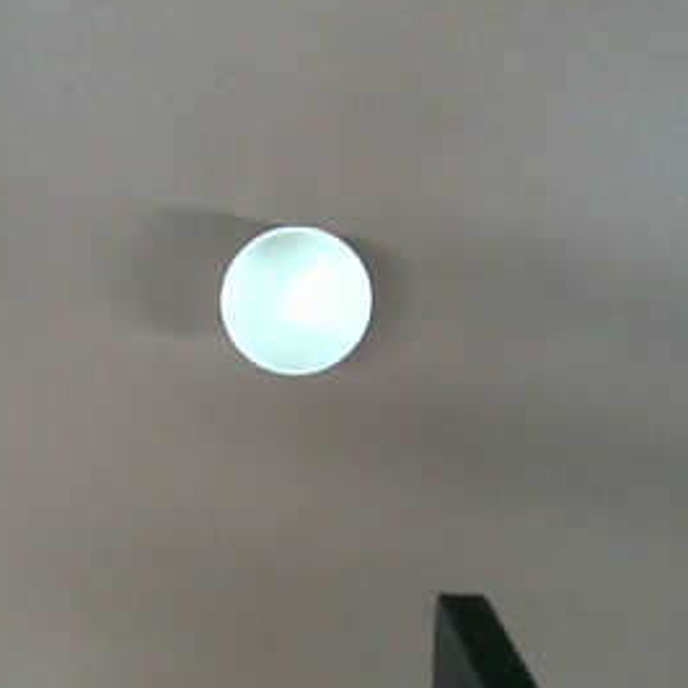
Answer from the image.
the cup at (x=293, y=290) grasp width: 76 millimeters
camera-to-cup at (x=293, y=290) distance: 514 millimeters
